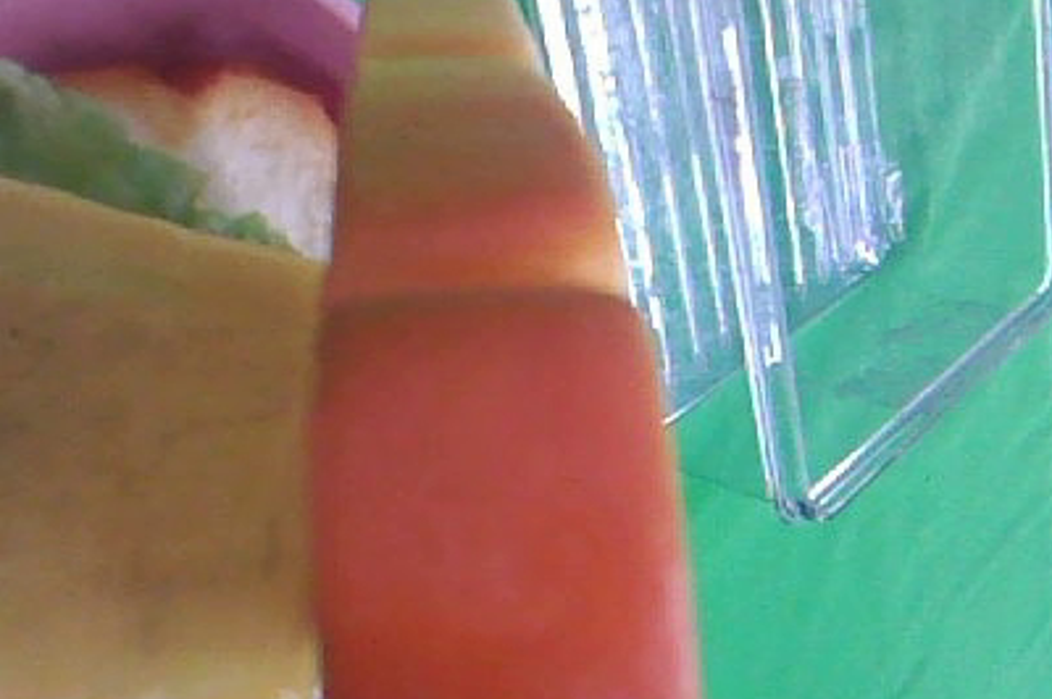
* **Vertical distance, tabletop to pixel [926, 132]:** 0.0 cm
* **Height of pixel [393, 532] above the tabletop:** 13.1 cm
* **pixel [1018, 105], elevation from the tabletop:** 3.5 cm
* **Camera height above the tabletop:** 17.7 cm
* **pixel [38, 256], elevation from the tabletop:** 3.3 cm
